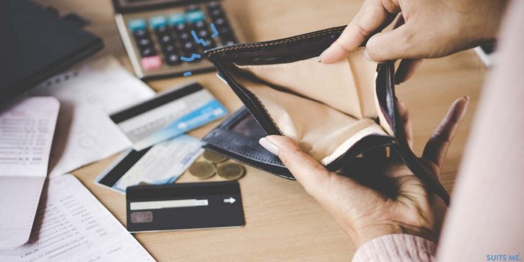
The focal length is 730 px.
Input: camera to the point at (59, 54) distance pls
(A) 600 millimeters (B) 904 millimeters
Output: (A) 600 millimeters
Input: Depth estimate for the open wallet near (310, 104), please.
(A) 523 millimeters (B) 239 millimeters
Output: (A) 523 millimeters
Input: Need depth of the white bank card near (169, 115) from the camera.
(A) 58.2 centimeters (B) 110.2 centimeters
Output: (A) 58.2 centimeters
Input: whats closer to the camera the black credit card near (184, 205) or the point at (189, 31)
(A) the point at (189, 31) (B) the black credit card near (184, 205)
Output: (B) the black credit card near (184, 205)
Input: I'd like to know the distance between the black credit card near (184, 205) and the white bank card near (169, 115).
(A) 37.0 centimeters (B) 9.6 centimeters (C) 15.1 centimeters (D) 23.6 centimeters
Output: (B) 9.6 centimeters
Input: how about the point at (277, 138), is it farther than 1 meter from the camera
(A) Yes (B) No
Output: (B) No
